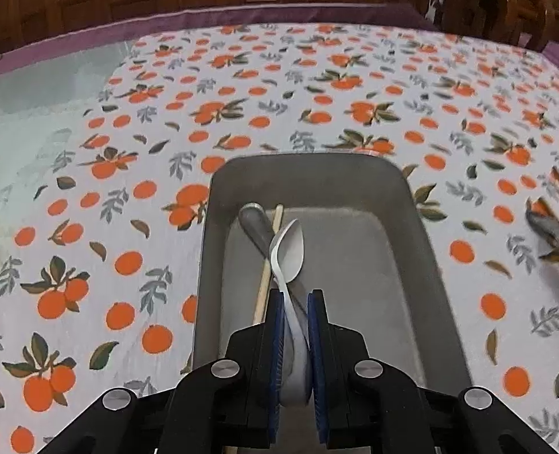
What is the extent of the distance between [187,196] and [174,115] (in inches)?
5.16

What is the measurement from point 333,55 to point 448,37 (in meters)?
0.288

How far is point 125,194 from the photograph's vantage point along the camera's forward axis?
0.283 metres

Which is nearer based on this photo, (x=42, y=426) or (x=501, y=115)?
(x=42, y=426)

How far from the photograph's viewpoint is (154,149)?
322 millimetres

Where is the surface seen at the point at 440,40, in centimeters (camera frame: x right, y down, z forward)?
(28.9, -33.7, 52.8)

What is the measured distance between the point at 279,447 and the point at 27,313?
19.9 cm

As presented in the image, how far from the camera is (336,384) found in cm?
7.5

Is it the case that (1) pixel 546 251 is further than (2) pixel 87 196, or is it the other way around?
(2) pixel 87 196

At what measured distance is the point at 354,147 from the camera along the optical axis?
0.317m

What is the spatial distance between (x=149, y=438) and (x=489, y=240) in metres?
0.267

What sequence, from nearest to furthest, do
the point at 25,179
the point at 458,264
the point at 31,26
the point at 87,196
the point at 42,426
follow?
the point at 42,426
the point at 458,264
the point at 87,196
the point at 25,179
the point at 31,26

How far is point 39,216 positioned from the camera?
0.269 meters

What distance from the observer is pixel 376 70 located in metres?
0.427

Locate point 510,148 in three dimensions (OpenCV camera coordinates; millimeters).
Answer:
(255, -85, 322)

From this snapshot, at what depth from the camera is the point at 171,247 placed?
0.247 metres

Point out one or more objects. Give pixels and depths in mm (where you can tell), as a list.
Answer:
- white plastic spoon (287, 250)
- metal spoon (253, 223): 251 mm
- orange-print tabletop (79, 236): 254 mm
- chopstick (266, 276)
- grey metal tray (418, 282): 195 mm

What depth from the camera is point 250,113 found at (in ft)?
1.169
